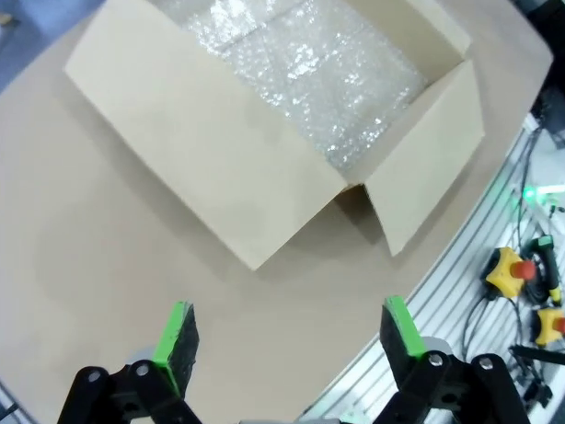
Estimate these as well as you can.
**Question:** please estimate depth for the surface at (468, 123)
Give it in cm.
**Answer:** Somewhere near 37.6 centimetres.

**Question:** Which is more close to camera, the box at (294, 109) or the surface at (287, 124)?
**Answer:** It looks like the surface at (287, 124) is nearer.

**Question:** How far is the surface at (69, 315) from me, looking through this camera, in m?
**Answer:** Looks like 0.324 metres.

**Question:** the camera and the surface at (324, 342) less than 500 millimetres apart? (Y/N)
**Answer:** Y

